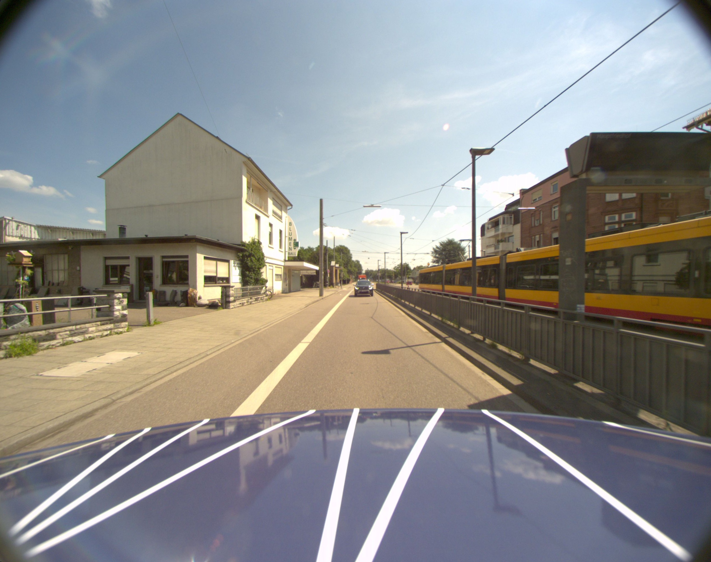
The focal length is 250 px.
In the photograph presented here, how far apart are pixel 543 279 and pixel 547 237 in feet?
83.0

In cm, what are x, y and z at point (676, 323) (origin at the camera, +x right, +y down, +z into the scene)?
(889, 111, 696)

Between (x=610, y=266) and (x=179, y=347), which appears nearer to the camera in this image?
(x=179, y=347)

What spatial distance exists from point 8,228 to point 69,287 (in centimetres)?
2091

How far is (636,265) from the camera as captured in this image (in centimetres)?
796

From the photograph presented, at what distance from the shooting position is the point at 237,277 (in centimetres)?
1674

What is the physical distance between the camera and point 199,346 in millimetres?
6368

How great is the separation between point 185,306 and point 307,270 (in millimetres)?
24447

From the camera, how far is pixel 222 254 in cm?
1494

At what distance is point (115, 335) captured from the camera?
6.48 metres

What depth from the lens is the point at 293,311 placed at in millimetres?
13596

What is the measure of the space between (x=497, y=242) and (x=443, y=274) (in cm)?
2324

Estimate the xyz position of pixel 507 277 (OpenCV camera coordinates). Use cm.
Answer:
(913, -40, 1509)

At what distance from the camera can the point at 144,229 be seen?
1952cm

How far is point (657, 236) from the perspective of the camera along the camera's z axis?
7450 millimetres

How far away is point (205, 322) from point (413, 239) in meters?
19.6

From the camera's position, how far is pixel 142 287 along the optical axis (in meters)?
13.4

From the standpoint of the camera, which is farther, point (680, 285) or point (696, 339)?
point (680, 285)

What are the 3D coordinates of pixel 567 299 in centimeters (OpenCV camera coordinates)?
(285, 21, 337)

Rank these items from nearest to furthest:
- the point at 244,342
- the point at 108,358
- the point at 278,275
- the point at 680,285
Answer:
1. the point at 108,358
2. the point at 244,342
3. the point at 680,285
4. the point at 278,275

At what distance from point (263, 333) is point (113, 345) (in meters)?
3.53

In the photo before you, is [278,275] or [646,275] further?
[278,275]

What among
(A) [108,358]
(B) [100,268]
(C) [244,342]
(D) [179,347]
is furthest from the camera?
(B) [100,268]
